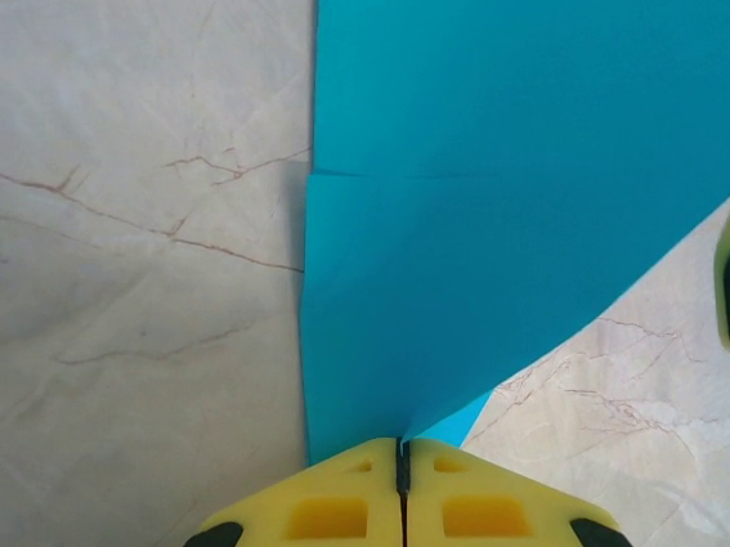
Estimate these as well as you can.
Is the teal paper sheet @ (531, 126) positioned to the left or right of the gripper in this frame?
Right.
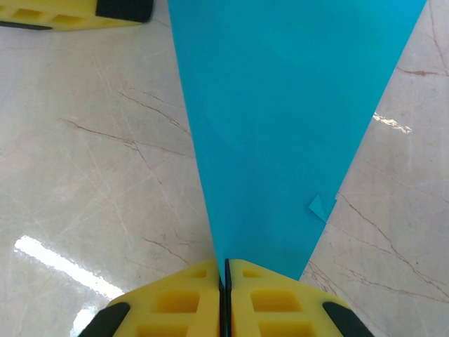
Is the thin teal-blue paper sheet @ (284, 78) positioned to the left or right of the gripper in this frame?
Right.
